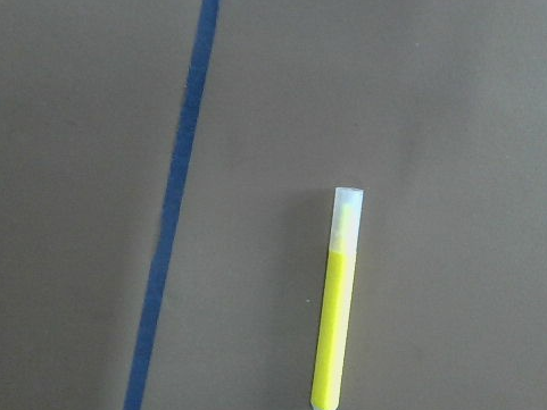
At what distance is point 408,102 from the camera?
292 millimetres

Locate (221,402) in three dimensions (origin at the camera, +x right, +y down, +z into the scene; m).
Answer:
(-0.031, 0.116, 0.314)

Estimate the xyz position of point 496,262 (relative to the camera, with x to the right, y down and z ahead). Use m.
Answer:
(0.130, 0.034, 0.310)

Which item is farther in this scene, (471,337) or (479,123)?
(471,337)

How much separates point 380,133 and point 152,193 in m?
0.132

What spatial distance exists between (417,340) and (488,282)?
0.054 m

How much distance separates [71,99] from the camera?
0.928 feet

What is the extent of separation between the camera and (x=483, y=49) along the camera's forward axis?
290mm

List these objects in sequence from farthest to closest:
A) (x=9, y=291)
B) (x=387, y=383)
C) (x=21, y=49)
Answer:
1. (x=387, y=383)
2. (x=9, y=291)
3. (x=21, y=49)

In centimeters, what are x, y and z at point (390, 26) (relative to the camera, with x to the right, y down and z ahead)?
(6.4, -9.8, 28.5)

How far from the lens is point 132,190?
292 mm

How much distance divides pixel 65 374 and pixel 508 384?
0.262 meters

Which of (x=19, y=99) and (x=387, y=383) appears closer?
(x=19, y=99)

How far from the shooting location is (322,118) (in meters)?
0.291

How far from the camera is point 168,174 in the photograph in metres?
0.292

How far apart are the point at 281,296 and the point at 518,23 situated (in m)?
0.204

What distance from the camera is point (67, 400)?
1.016ft

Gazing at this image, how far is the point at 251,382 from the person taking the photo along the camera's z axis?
1.029ft

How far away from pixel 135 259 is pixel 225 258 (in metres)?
0.051

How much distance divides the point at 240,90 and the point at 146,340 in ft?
0.500

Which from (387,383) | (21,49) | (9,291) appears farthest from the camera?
(387,383)

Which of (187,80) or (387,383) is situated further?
(387,383)

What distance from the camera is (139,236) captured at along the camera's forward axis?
297mm
